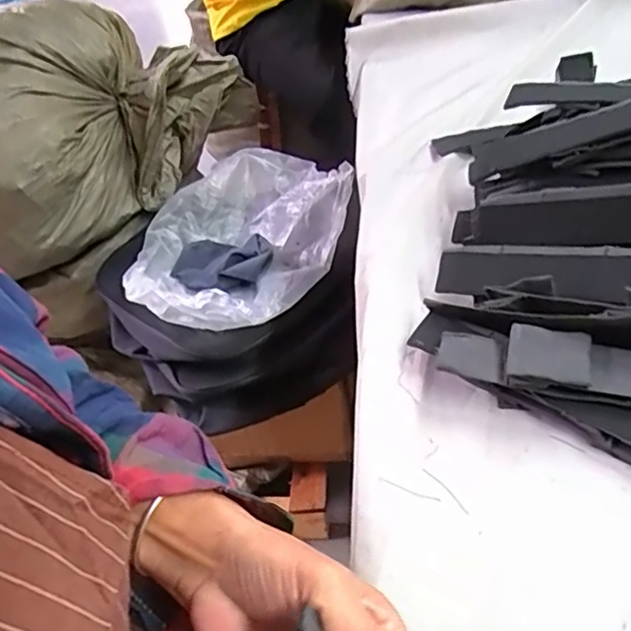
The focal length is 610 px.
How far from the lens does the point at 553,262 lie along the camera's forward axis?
1.614ft

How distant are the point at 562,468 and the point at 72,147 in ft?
3.277

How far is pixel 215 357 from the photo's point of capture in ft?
3.157

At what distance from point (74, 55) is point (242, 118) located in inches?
13.97

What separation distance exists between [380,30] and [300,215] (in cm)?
40.3

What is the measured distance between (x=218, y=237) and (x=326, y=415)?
1.253ft

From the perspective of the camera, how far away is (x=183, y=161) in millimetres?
1256

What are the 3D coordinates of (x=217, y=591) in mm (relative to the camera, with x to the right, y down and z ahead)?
(-44, 124, 272)

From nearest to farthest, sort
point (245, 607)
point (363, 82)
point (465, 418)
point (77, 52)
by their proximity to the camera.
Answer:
point (245, 607) → point (465, 418) → point (363, 82) → point (77, 52)

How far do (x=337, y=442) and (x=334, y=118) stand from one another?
0.749m

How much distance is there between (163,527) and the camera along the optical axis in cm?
29.5

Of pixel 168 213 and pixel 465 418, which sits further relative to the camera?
pixel 168 213

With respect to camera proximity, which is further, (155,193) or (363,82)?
(155,193)

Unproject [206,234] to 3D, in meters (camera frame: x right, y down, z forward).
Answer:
(-0.201, -0.150, 1.119)

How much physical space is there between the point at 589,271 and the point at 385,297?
17.3 cm

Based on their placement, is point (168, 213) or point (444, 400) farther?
point (168, 213)

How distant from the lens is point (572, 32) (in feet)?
3.800

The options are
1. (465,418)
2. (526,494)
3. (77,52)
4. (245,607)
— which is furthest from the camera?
(77,52)

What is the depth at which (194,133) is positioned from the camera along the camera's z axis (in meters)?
1.247

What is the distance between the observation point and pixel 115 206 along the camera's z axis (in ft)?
4.025

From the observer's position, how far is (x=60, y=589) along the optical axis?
7.21 inches

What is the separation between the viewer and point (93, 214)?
114.2cm

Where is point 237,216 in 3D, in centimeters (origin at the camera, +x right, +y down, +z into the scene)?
(-14.7, -18.6, 114.2)
